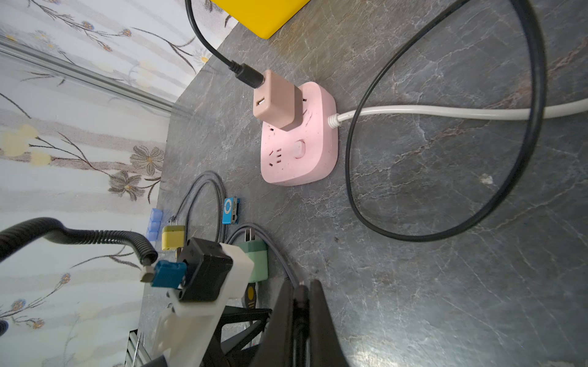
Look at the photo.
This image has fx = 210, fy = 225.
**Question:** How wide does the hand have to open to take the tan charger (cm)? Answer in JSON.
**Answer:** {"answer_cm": 5.1}

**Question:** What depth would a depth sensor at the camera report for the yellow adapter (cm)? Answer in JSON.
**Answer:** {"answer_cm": 45.1}

